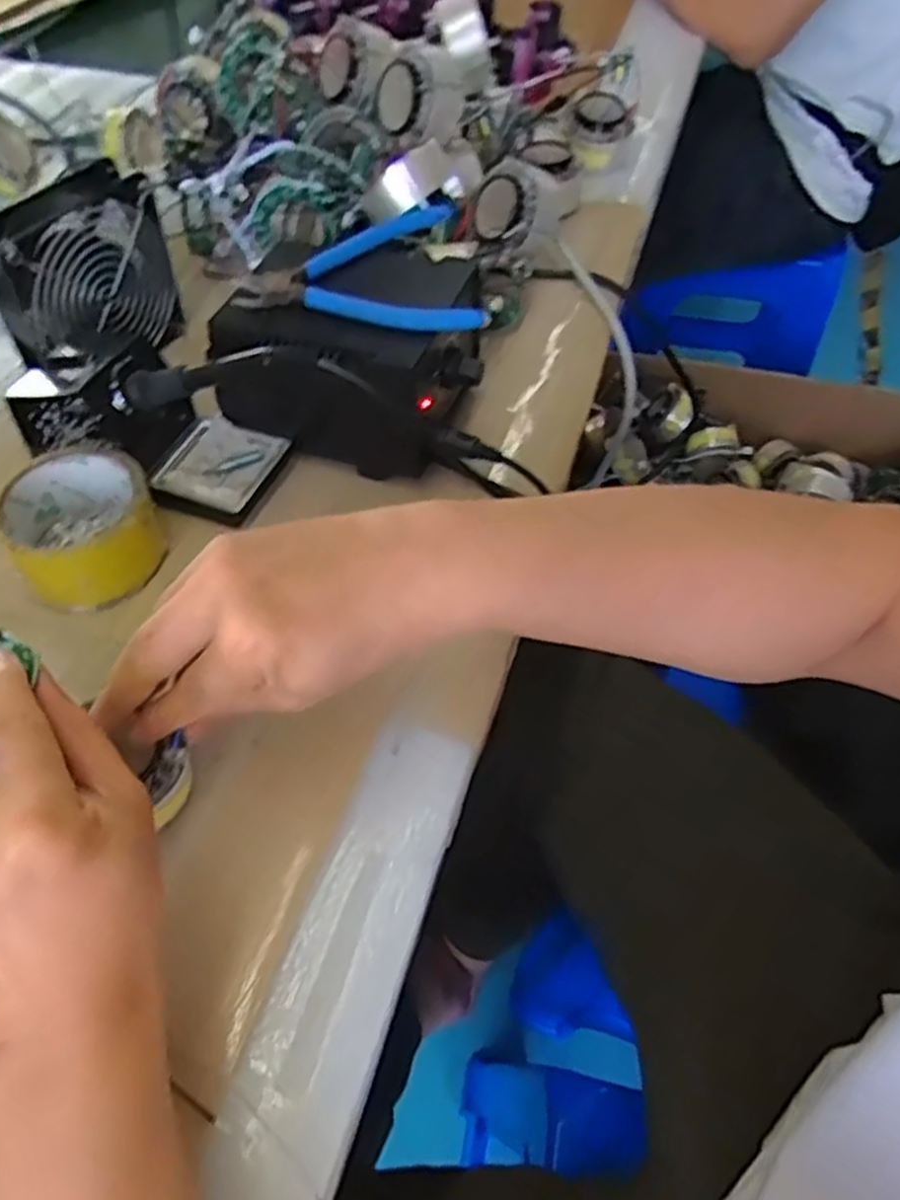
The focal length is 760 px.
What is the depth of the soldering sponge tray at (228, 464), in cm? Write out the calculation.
Opposite edges: (150, 485), (290, 445)
Physical size across the view ≈ 9.2 cm
Apparent size = √((290 − 150)² + (485 − 445)²) = 146 px
Depth = focal length × physical size ÷ apparent size = 760 × 9.2 ÷ 146 = 47.9 cm
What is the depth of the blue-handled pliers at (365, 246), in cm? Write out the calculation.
Opposite edges: (242, 286), (445, 222)
Physical size across the view ≈ 12.8 cm
Apparent size = √((445 − 242)² + (286 − 222)²) = 213 px
Depth = focal length × physical size ÷ apparent size = 760 × 12.8 ÷ 213 = 45.7 cm
